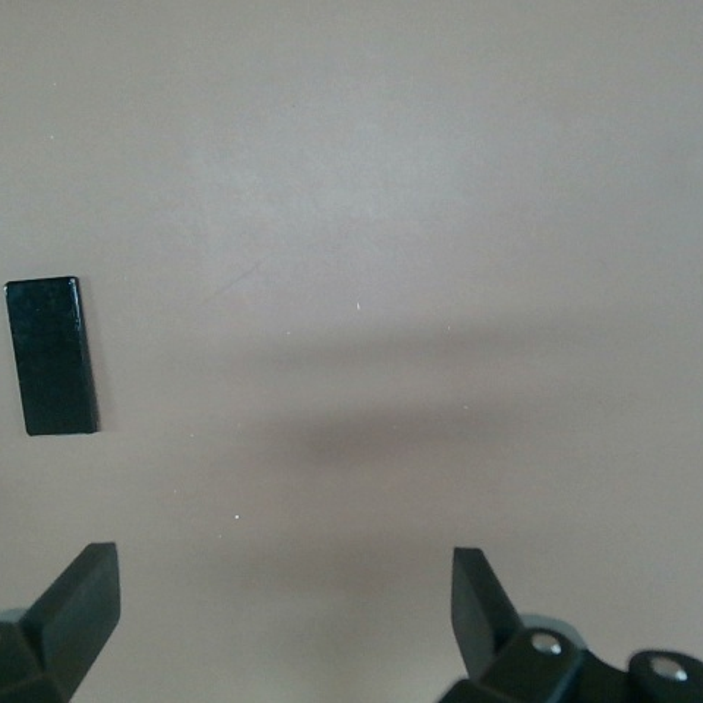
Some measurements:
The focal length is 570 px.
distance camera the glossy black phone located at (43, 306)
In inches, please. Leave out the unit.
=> 21.9
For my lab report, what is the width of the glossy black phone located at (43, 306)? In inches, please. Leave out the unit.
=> 3.0
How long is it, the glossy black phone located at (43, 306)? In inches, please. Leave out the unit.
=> 6.1
